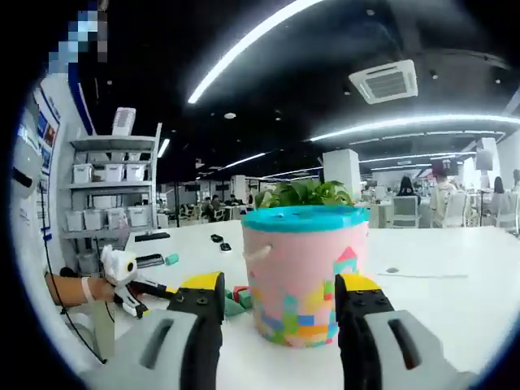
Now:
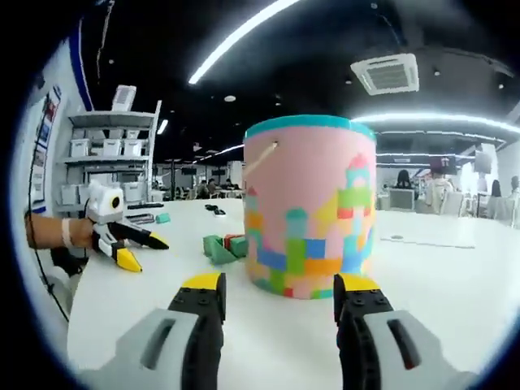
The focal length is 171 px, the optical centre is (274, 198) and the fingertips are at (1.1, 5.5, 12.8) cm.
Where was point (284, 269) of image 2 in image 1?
[283, 329]
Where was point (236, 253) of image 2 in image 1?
[244, 304]
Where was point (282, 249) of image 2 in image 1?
[280, 318]
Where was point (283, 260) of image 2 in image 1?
[281, 325]
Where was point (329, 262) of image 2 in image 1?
[318, 327]
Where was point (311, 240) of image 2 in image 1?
[302, 316]
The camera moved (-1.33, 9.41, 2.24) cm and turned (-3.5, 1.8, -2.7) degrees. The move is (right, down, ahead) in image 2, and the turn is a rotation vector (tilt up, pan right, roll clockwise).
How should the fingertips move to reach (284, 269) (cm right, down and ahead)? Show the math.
Same point in image 1: (283, 329)
Lens distortion: too large to triangulate
Depth: about 17.2 cm
Right of the camera: about 1.1 cm
Down from the camera: about 7.6 cm
Offset = (right, down, depth) - fingertips = (1.1, 7.6, 17.2) - (1.1, 5.5, 12.8) = (0.0, 2.1, 4.4) cm
Between the fingers? no
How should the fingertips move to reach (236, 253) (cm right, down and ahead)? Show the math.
Same point in image 1: (244, 304)
Lens distortion: too large to triangulate
Depth: about 28.2 cm
Right of the camera: about -6.6 cm
Down from the camera: about 9.5 cm
Offset = (right, down, depth) - fingertips = (-6.6, 9.5, 28.2) - (1.1, 5.5, 12.8) = (-7.7, 4.0, 15.4) cm
Between the fingers? no
